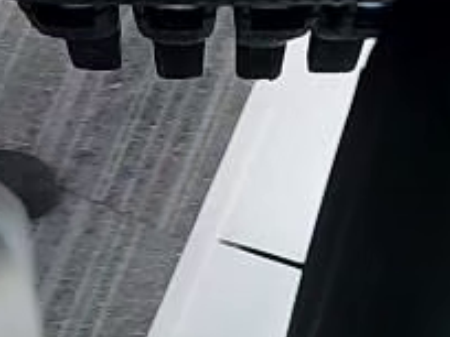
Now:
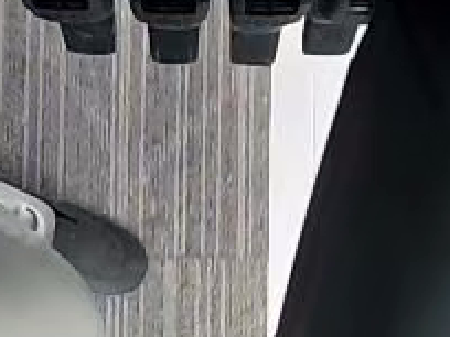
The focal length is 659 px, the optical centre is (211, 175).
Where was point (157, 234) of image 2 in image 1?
[82, 169]
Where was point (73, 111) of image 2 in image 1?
hidden
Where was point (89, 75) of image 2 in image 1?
out of view
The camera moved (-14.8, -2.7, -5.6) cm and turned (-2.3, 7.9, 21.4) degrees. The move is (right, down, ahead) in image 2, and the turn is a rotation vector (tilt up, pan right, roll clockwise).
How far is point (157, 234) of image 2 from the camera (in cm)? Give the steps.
Match in image 1: (82, 169)
Lens distortion: small
With the camera's turn undone = (82, 169) rotated by (2.3, -7.9, -21.4) degrees = (-11, 209)
Shift in x = -11 - 157 = -168 px
Pixels from centre = -11 - 211 = -222 px
Depth = (focal length * move right - pixels from centre * move ahead) / shift = (659 * (-14.8) - (-222) * (-5.6)) / (-168) = (-9753.2 - 1243.2) / (-168) = -10996.4 / (-168) = 65.5 cm
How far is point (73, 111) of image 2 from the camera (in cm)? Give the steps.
Match in image 1: hidden, so can't triangulate
Estimated depth ≈ 63.4 cm
